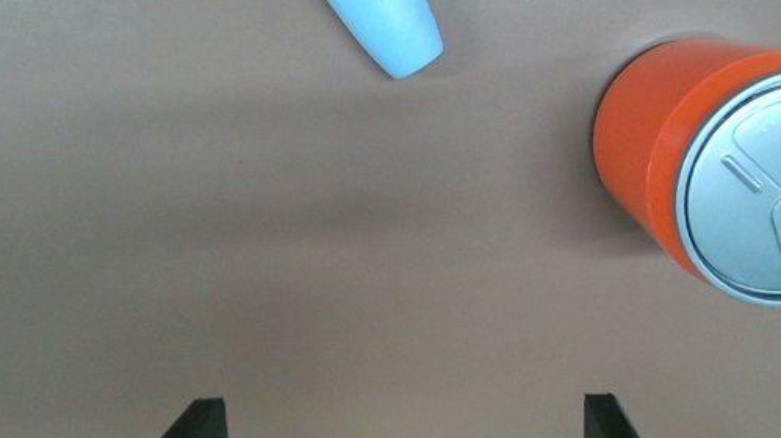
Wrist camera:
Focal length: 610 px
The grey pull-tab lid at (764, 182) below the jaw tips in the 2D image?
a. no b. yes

a.

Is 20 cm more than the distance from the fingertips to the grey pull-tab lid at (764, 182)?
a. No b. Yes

a.

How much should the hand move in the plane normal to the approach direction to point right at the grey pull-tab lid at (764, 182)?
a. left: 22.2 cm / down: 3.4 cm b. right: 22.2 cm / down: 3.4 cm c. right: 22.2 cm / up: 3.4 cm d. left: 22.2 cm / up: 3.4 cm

c.

